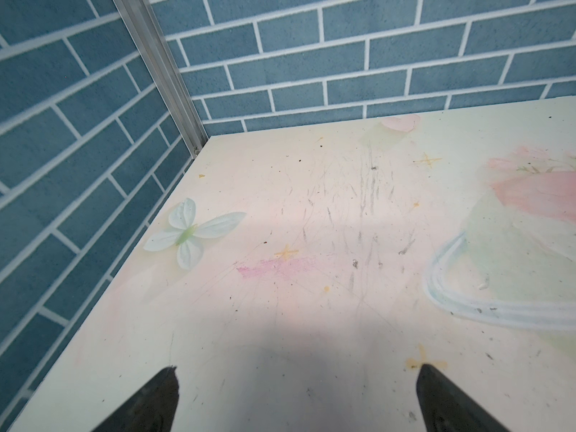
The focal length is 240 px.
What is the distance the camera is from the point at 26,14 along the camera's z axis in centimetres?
26.4

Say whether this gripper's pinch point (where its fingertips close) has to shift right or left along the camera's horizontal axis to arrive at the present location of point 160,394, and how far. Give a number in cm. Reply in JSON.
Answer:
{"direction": "left", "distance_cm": 4.5}

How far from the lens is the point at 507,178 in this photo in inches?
9.51

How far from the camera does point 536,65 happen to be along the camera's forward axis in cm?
32.4

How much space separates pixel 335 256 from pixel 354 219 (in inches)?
1.83

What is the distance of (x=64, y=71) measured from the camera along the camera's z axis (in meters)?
0.29

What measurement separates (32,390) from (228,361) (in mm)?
226

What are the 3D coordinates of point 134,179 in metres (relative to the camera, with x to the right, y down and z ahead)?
(-0.227, -0.049, 0.370)

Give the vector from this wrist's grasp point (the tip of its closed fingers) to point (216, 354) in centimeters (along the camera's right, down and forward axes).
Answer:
(-5.6, 4.0, 8.7)

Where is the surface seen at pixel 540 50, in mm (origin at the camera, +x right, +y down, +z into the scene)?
(323, -197, 314)

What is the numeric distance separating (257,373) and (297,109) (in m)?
0.36

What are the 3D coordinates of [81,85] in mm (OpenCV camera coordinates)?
(-246, -145, 309)

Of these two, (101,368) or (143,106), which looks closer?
(101,368)

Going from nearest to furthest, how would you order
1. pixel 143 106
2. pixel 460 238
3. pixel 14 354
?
1. pixel 460 238
2. pixel 14 354
3. pixel 143 106

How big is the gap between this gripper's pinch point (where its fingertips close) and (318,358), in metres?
0.08

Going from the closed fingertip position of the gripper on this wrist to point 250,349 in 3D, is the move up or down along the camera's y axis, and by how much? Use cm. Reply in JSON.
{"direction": "down", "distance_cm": 3.5}

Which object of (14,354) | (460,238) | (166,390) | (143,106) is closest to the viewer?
(166,390)

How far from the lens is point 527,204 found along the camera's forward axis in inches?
8.44

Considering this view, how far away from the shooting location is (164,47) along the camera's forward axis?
14.69 inches

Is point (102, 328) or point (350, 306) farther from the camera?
point (102, 328)

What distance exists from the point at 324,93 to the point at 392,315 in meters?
0.33

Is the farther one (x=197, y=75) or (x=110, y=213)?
(x=197, y=75)

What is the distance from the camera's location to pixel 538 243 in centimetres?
18.7

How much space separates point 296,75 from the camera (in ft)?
1.23

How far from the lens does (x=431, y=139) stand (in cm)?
31.4

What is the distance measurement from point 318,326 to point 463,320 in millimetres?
101

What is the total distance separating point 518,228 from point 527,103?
238 mm
